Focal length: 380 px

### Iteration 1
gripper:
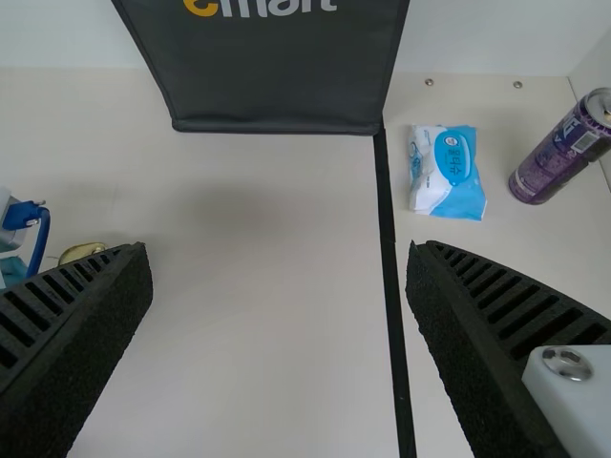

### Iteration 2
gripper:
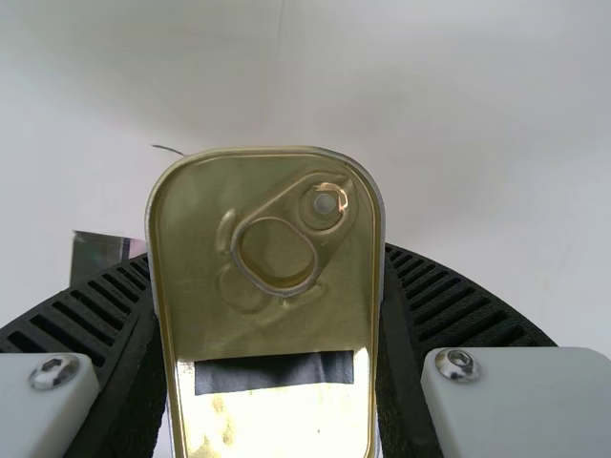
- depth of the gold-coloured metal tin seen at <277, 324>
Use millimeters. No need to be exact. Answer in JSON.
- {"estimate_mm": 89}
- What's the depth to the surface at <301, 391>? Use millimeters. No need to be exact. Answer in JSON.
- {"estimate_mm": 92}
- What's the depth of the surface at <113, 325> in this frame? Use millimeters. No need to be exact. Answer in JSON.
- {"estimate_mm": 84}
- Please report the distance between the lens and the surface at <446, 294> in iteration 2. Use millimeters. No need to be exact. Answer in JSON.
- {"estimate_mm": 88}
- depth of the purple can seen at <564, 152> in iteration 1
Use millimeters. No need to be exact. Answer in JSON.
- {"estimate_mm": 406}
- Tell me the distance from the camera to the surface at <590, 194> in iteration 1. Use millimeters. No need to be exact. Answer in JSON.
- {"estimate_mm": 509}
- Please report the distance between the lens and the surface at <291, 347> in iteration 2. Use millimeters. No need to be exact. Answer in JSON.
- {"estimate_mm": 90}
